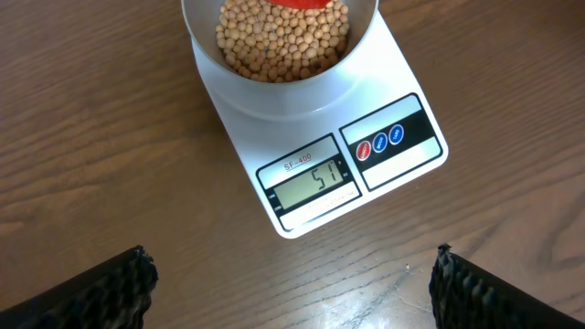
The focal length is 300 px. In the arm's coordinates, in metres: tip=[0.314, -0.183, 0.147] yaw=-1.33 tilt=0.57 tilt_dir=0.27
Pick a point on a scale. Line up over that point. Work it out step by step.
Scale: at (306, 137)
Where the gripper would land: (297, 228)
Offset right in the picture ≈ 0.007 m
Offset up in the picture ≈ 0.070 m
Picture right, in the arm's axes = (cos(yaw), sin(yaw)) = (cos(-1.33), sin(-1.33)) = (0.238, -0.971)
Picture up, in the arm's axes = (-sin(yaw), cos(yaw)) = (0.971, 0.238)
Move = offset right × picture right + offset up × picture up = 0.007 × (0.238, -0.971) + 0.070 × (0.971, 0.238) = (0.070, 0.010) m
Target = tip + move = (0.314, -0.183) + (0.070, 0.010) = (0.384, -0.173) m
Distance to move = √(0.070² + 0.010²) = 0.071 m
Lined up to begin with (within 0.02 m)? 0.071 ≥ 0.02, so no
